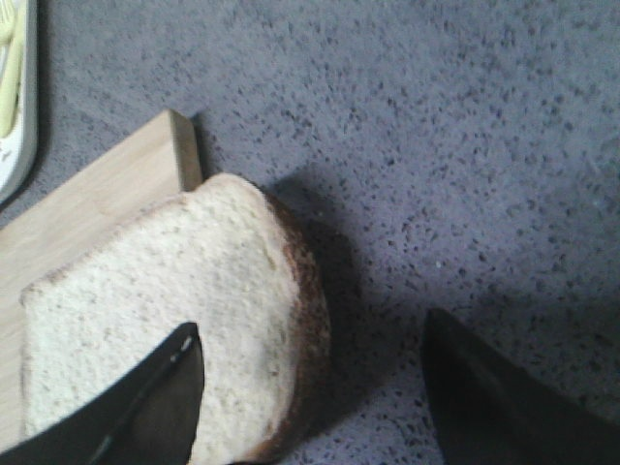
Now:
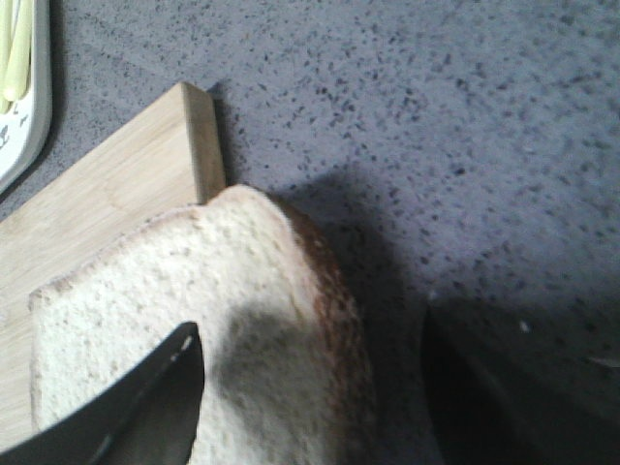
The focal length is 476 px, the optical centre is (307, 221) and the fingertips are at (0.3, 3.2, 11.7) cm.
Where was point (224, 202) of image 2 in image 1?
[209, 187]
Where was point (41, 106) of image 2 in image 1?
[28, 140]
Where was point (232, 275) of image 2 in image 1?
[216, 241]
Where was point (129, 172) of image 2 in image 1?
[117, 185]
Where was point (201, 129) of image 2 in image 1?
[184, 146]
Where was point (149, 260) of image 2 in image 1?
[142, 241]
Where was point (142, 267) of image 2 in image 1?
[136, 248]
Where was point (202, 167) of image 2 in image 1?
[186, 174]
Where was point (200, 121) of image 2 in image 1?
[183, 140]
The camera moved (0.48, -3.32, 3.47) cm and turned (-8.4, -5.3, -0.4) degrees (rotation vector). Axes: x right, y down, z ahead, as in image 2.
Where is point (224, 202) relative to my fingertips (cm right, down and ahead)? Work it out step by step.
Match in image 1: (209, 187)
Lens distortion: small
With the camera's turn undone = (209, 187) rotated by (8.4, 5.3, 0.4) degrees = (253, 116)
Disparity in y = 116 − 202 = -86 px
Pixels from centre = 116 − 221 = -105 px
Depth = (focal length × move down − pixels from centre × move ahead) ÷ disparity = (476 × (-3.32) − (-105) × 3.47) ÷ (-86) = (-1580.32 − (-364.35)) ÷ (-86) = -1215.97 ÷ (-86) = 14.1 cm
Right of the camera = (x − centre x) × depth ÷ focal length = (224 − 307) × 14.1 ÷ 476 = -2.5 cm
Down from the camera = (y − centre y) × depth ÷ focal length = (202 − 221) × 14.1 ÷ 476 = -0.6 cm
From the fingertips = (right, down, depth) − fingertips = (-2.5, -0.6, 14.1) − (0.3, 3.2, 11.7) = (-2.8, -3.8, 2.4) cm
If I closed now, would that point be between the fingertips? no
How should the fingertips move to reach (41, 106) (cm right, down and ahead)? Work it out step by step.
Match in image 1: (28, 140)
Lens distortion: small
With the camera's turn undone = (28, 140) rotated by (8.4, 5.3, 0.4) degrees = (76, 70)
Disparity in y = 70 − 106 = -36 px
Pixels from centre = 70 − 221 = -151 px
Depth = (focal length × move down − pixels from centre × move ahead) ÷ disparity = (476 × (-3.32) − (-151) × 3.47) ÷ (-36) = (-1580.32 − (-523.97)) ÷ (-36) = -1056.35 ÷ (-36) = 29.3 cm
Right of the camera ≈ -16.1 cm
Down from the camera ≈ -7.0 cm
From the fingertips = (right, down, depth) − fingertips = (-16.1, -7.0, 29.3) − (0.3, 3.2, 11.7) = (-16.4, -10.2, 17.6) cm
If I closed now, would that point be between the fingertips? no
